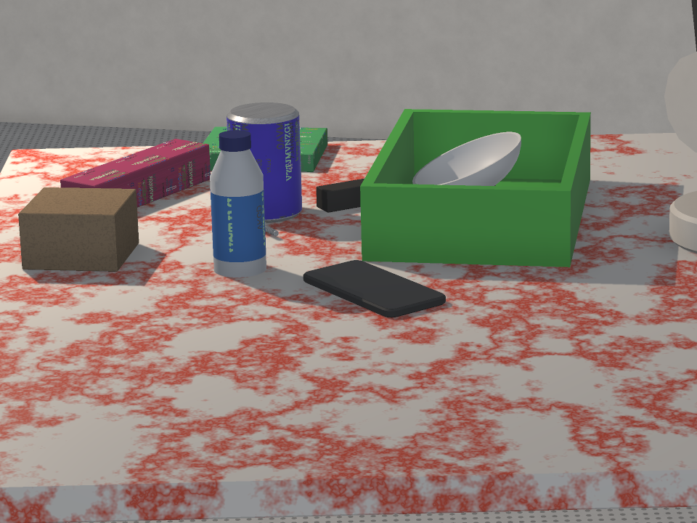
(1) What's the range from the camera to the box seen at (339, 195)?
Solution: Its depth is about 2.32 m.
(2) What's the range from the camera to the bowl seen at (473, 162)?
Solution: Its depth is about 2.36 m.
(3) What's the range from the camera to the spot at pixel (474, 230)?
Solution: Its depth is about 2.13 m.
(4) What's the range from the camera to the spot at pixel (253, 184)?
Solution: Its depth is about 2.10 m.
